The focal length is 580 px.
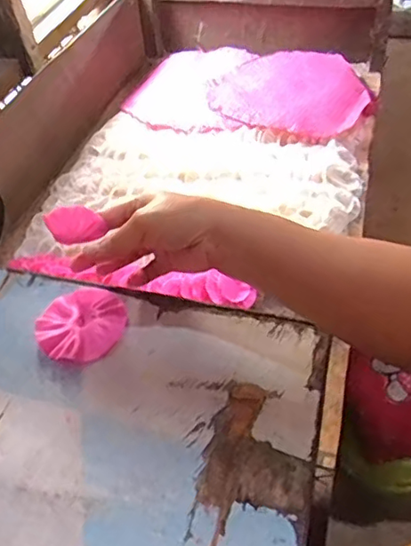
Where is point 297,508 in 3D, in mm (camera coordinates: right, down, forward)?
(58, 148, 383)

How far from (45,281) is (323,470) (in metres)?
0.355

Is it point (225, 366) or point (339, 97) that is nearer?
point (225, 366)

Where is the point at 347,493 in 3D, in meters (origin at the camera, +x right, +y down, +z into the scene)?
(0.315, 0.487, 1.350)

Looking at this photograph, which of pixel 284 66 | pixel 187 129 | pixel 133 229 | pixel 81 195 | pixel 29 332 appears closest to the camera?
pixel 133 229

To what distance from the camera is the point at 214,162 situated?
0.985 metres

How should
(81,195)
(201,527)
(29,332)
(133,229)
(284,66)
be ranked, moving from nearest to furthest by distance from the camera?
(201,527) < (133,229) < (29,332) < (81,195) < (284,66)

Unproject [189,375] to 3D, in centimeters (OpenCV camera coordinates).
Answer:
(-1.3, 7.9, 45.6)

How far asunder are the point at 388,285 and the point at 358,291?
0.069ft

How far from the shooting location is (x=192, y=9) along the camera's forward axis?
4.148 ft

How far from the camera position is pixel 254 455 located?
0.407m

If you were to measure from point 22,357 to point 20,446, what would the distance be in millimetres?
77

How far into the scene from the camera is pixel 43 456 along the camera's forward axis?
0.418 metres

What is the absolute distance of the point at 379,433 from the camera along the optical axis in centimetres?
116.1

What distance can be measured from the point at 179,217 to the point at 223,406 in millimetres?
142

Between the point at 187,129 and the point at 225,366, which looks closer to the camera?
the point at 225,366

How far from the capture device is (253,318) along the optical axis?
0.488 m

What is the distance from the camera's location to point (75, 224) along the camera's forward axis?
0.469m

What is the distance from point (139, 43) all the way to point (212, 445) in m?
1.091

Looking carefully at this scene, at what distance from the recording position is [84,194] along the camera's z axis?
936 millimetres

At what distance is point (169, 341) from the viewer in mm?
475

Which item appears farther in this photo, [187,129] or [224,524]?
[187,129]

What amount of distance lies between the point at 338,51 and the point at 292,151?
0.394 metres
